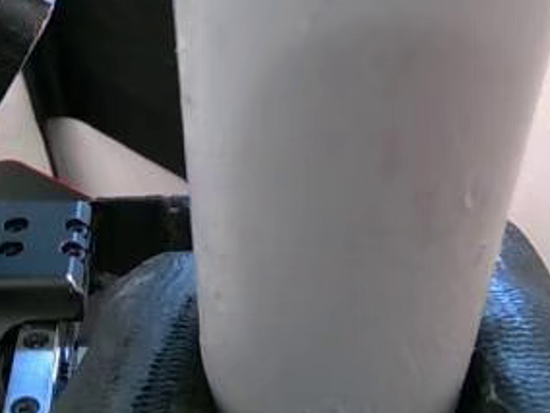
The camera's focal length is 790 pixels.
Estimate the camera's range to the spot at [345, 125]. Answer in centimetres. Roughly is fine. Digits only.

6

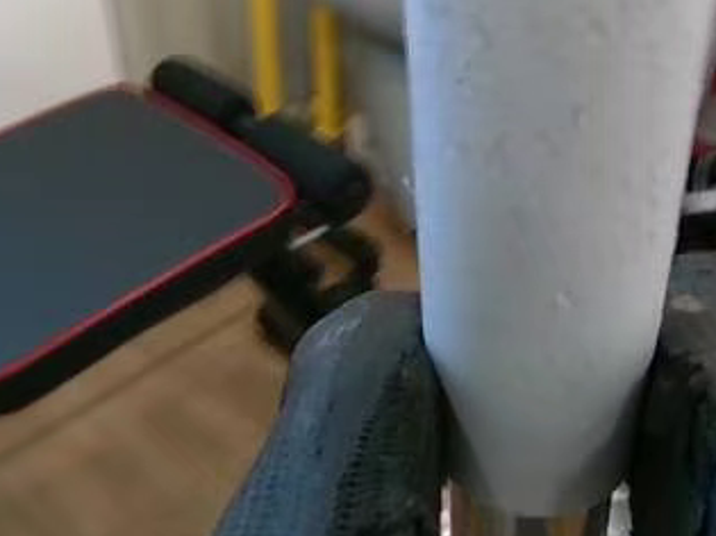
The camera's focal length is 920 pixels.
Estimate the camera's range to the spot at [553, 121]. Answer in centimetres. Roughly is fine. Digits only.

6

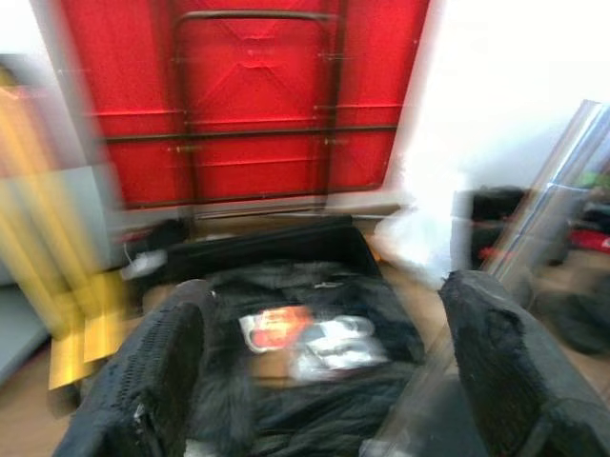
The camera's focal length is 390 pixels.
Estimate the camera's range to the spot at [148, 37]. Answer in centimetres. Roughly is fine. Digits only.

82

